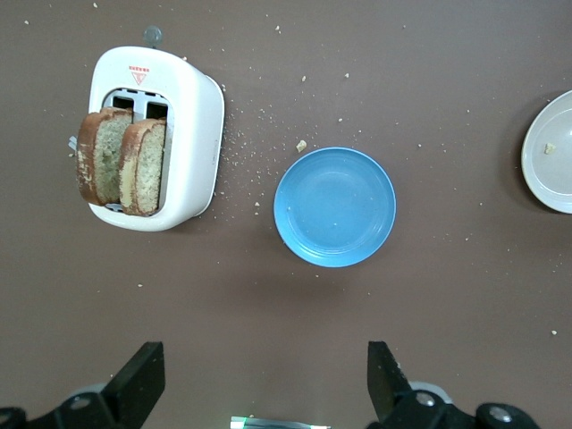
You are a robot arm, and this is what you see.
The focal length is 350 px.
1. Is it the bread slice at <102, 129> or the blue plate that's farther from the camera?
blue plate
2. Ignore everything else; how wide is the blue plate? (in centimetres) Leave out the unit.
19.7
